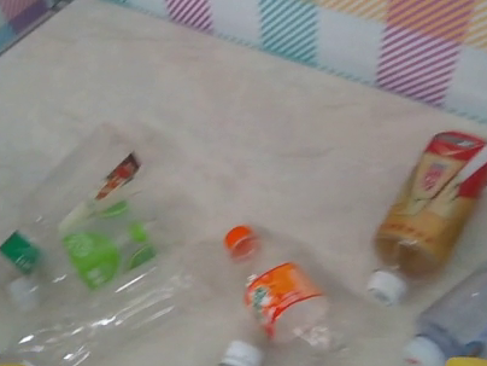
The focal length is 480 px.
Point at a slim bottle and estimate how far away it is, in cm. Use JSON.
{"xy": [418, 234], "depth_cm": 40.0}
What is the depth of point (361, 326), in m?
0.42
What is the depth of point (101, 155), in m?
0.50
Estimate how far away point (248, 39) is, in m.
0.69
